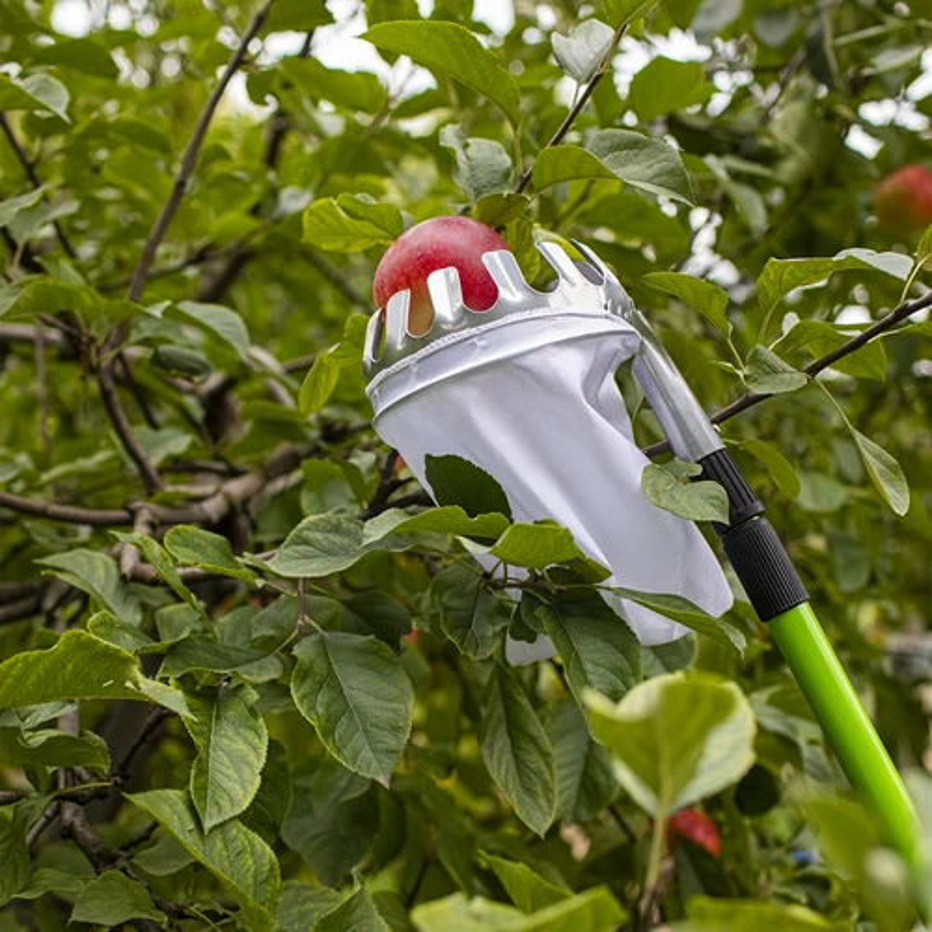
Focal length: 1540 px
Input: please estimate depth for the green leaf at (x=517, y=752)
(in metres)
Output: ~0.880 metres
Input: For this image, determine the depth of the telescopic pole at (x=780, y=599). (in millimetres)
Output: ~766 millimetres
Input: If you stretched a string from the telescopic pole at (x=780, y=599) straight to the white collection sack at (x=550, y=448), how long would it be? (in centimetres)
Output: ~13.9 centimetres
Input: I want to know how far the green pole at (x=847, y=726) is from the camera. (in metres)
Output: ~0.731 metres
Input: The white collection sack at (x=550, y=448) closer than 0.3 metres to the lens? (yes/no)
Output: no
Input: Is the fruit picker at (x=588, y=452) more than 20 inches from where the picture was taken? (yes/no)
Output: yes
